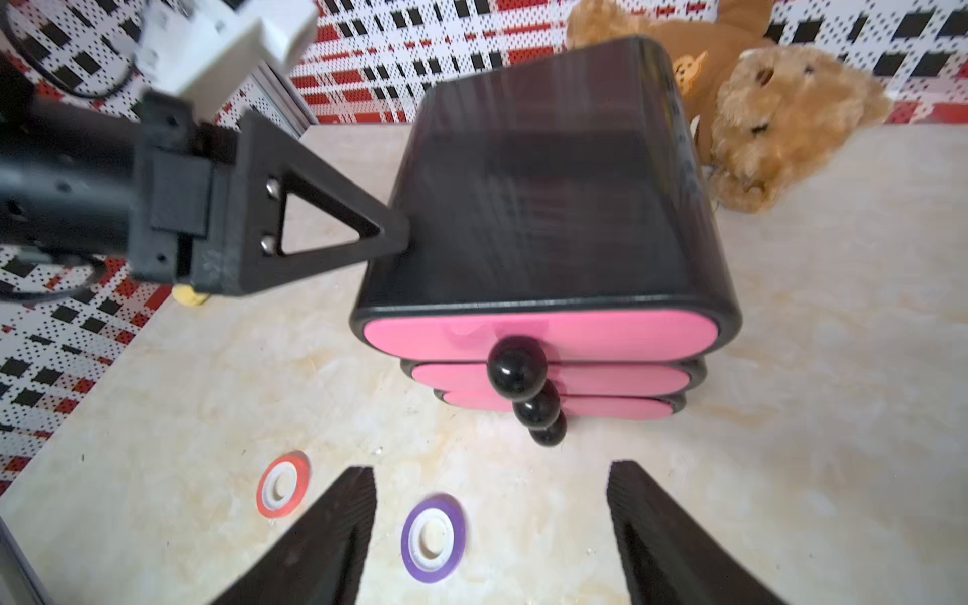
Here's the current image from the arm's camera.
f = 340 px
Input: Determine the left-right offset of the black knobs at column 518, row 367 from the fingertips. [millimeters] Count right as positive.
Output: +14
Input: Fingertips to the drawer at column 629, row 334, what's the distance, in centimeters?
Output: 9.4
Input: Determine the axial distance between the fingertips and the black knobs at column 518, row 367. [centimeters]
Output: 6.6
